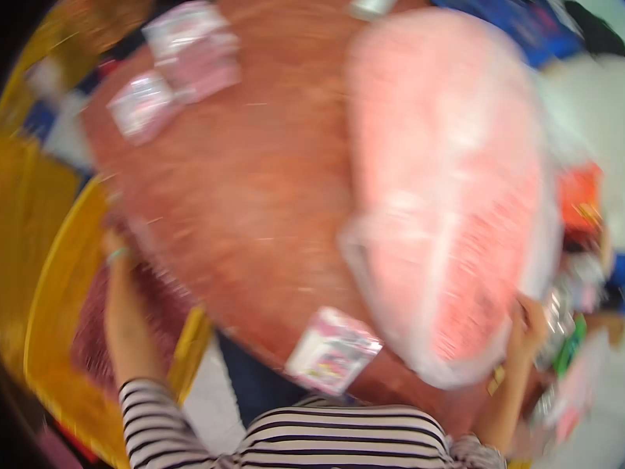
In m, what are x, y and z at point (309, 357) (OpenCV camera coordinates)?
(-0.007, 0.156, 0.276)

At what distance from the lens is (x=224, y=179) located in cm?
28.0

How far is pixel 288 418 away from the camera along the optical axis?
22.9cm

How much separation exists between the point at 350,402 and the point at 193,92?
50.9 cm

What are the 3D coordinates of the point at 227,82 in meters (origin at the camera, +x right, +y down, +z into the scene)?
(-0.126, -0.212, 0.274)

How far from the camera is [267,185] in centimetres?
28.6

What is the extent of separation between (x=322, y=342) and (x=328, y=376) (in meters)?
0.05

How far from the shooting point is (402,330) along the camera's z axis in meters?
0.26

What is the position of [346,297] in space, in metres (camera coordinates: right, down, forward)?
(0.042, 0.080, 0.291)

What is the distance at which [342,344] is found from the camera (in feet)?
0.93

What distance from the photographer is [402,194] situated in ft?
0.74

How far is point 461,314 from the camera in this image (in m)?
0.31

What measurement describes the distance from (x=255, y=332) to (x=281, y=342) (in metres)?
0.04

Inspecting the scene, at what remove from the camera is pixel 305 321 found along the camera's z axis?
294 mm

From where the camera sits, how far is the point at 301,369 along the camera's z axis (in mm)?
276
